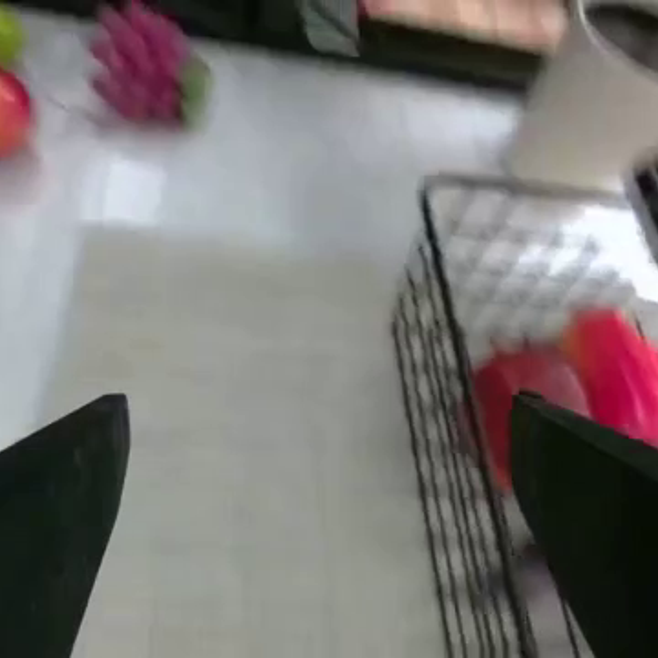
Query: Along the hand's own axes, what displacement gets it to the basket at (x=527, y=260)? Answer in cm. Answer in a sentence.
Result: Measured from the fingertips in the gripper frame, the basket at (x=527, y=260) lies 18.8 cm to the right, 6.0 cm down and 36.6 cm forward.
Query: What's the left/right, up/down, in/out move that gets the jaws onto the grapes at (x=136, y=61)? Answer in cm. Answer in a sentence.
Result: Move 11.2 cm to the left, 8.4 cm up and 37.5 cm forward.
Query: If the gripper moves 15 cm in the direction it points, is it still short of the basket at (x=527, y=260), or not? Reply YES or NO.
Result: YES.
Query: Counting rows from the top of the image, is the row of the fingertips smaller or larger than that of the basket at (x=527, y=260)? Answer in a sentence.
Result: The row number is larger for the fingertips.
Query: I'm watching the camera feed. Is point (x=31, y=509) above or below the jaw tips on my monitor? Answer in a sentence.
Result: Point (x=31, y=509) appears below the jaw tips in the photo.
